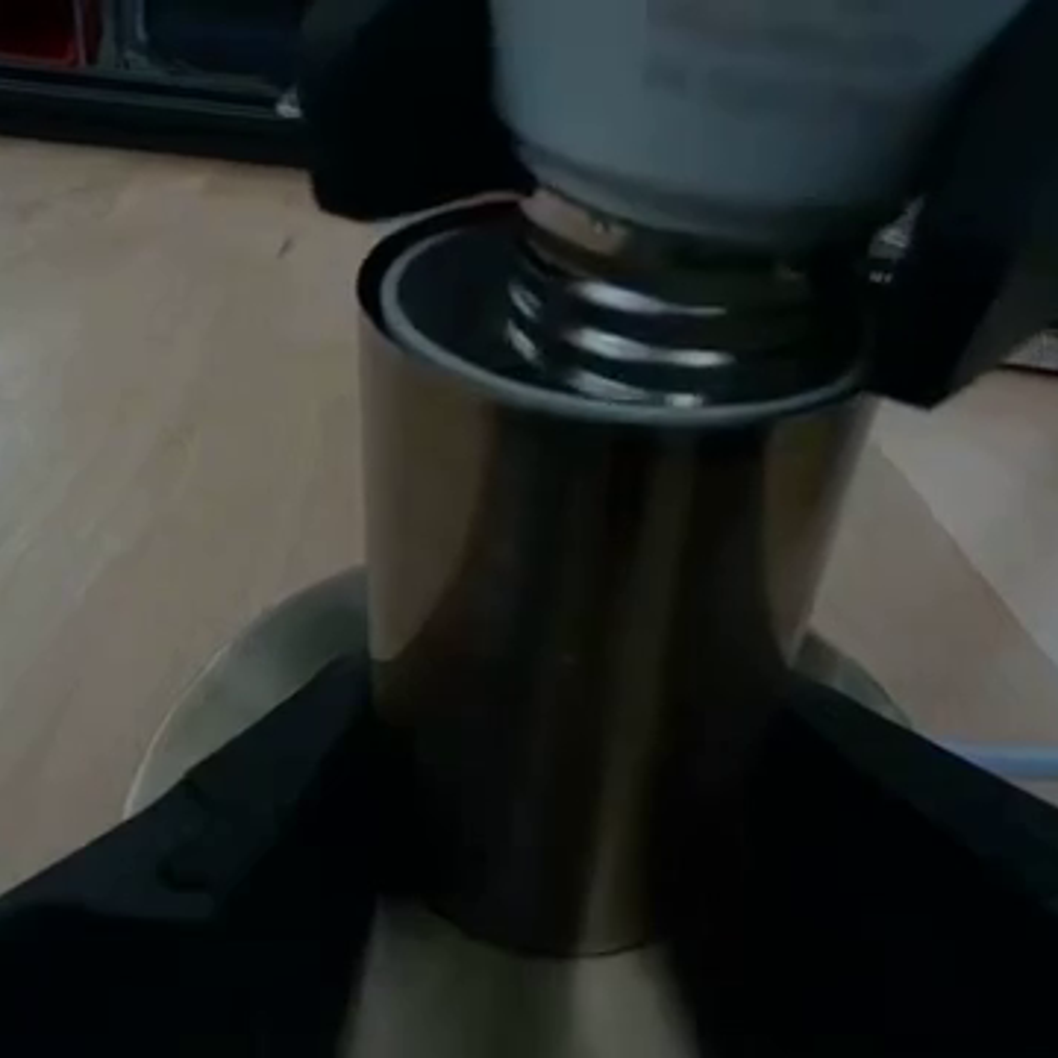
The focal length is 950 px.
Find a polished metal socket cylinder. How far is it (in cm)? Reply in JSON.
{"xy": [609, 454], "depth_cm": 6.0}
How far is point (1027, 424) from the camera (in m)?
0.282
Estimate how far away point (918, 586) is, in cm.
20.4
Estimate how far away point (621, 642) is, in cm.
6.9
